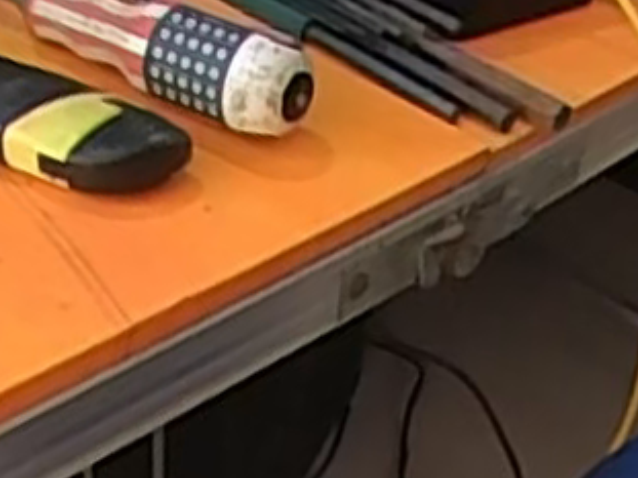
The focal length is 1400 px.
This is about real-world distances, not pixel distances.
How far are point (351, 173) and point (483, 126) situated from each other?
0.182 feet

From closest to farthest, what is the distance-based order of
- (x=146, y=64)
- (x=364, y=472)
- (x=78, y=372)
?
(x=78, y=372)
(x=146, y=64)
(x=364, y=472)

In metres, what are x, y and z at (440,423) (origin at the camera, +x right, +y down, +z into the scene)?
(0.094, 0.144, 1.083)

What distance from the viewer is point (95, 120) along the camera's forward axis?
41.4cm

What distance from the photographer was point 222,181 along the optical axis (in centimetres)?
42.9

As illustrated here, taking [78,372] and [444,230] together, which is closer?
[78,372]

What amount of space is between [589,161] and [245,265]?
7.33 inches

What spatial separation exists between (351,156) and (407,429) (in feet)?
2.19

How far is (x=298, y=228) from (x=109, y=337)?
7.4 centimetres

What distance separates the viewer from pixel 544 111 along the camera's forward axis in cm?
47.2

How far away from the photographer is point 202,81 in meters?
0.43

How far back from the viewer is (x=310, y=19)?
0.50 m

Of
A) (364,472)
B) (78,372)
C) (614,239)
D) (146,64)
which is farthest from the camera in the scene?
(614,239)

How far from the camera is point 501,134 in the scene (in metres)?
0.47

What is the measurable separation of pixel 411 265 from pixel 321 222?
4.9 cm

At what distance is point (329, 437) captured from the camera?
43.57 inches

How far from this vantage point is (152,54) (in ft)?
1.45

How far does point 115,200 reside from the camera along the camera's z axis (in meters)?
0.41

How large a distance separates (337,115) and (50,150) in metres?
0.11

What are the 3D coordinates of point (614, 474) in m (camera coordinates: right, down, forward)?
(0.088, 0.071, 0.418)

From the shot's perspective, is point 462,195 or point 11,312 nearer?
point 11,312

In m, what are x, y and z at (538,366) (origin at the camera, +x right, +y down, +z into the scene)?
(0.179, 0.104, 1.140)

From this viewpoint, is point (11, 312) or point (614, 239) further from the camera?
point (614, 239)
